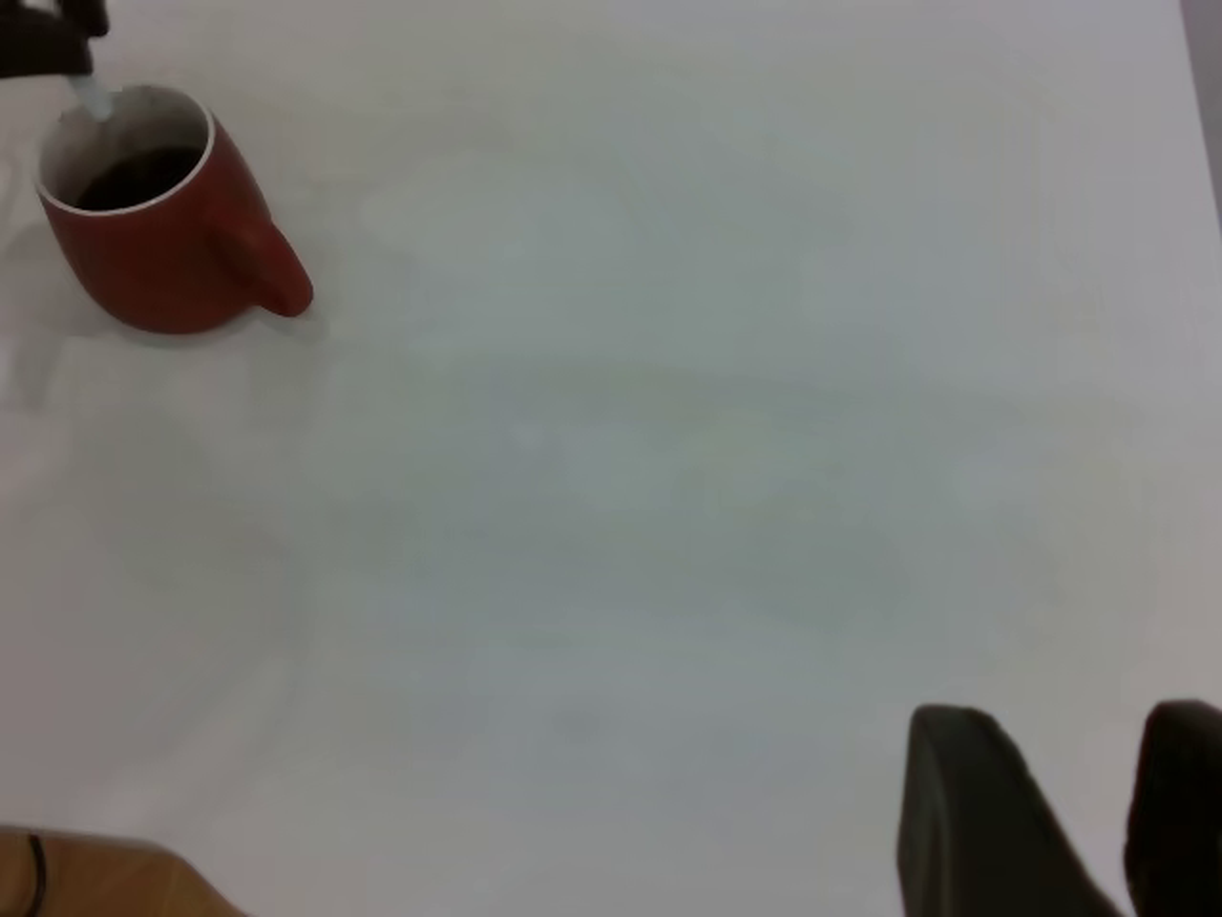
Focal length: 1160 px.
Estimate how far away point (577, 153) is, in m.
0.634
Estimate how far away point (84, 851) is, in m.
0.453
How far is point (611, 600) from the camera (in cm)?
50.7
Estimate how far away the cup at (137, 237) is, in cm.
53.4
